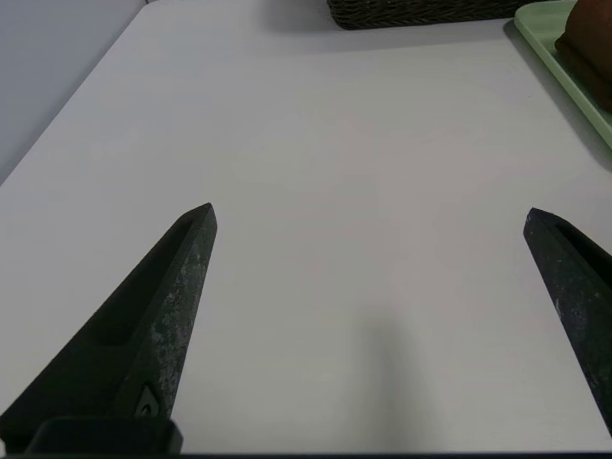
> Can you estimate how far the surface at (285, 405) is from the surface at (280, 144)? Reply in plain English.
Measured in 3D, the distance from the surface at (280, 144) to the surface at (285, 405) is 188 mm.
> Give the range difference of the surface at (280, 144) relative to the surface at (393, 218). Reply in plain English.
The depth of the surface at (280, 144) exceeds that of the surface at (393, 218) by 65 mm.
> Estimate the distance between the camera and the surface at (285, 405). Reply in plain English.
The depth of the surface at (285, 405) is 177 mm.
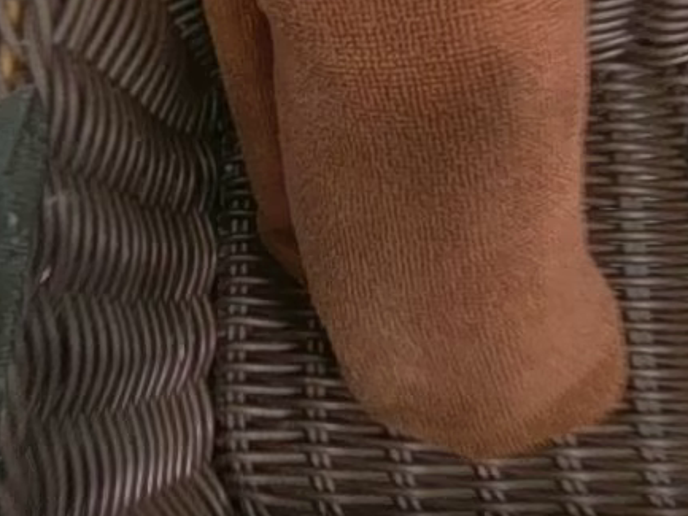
> Can you estimate how far the surface at (145, 497) is from the surface at (655, 238)? Reply in plain English.
Measured in 3D, the distance from the surface at (655, 238) to the surface at (145, 497) is 153 mm.
> Give the range difference of the surface at (207, 381) relative to the surface at (145, 497). Reply in plain English.
The depth of the surface at (207, 381) exceeds that of the surface at (145, 497) by 37 mm.
> Estimate the distance between the camera and the surface at (655, 238). Reply in plain English.
The depth of the surface at (655, 238) is 287 mm.
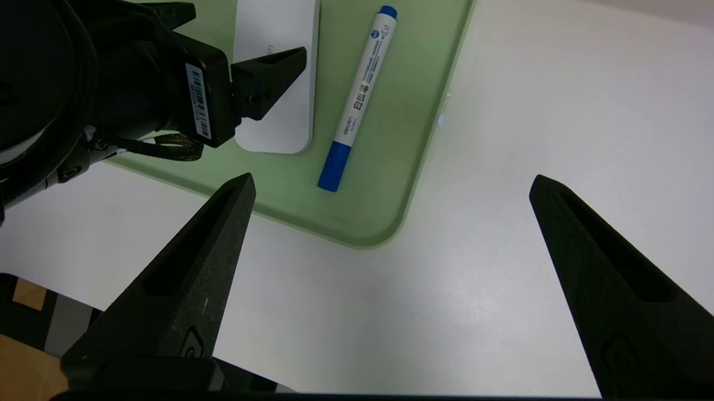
> Can you estimate how far the surface at (304, 76) is from the surface at (495, 220)? Reply in plain English.
Measured in 3D, the distance from the surface at (495, 220) to the surface at (304, 76) is 181 mm.
> Give the range difference of the surface at (127, 244) relative to the surface at (541, 140). Reply in plain English.
The depth of the surface at (127, 244) exceeds that of the surface at (541, 140) by 60 mm.
> Estimate the distance between the camera and the surface at (361, 89). Reply in plain English.
The depth of the surface at (361, 89) is 273 mm.
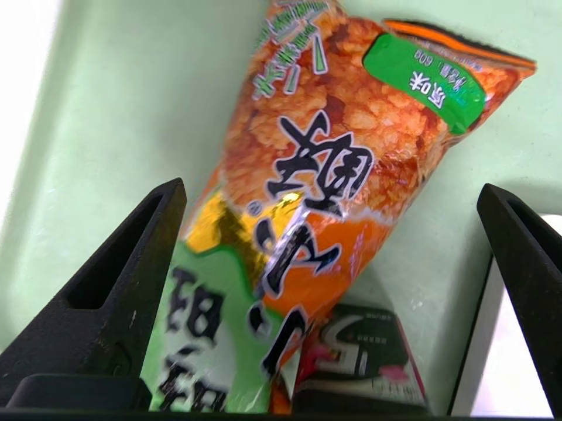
> Can you estimate how far the surface at (527, 175) is from the surface at (296, 77)? Reply in plain English.
Measured in 3D, the distance from the surface at (296, 77) to the surface at (527, 175) is 112 mm.
> Estimate the distance between the camera and the surface at (527, 175). Reply in plain English.
The depth of the surface at (527, 175) is 160 mm.
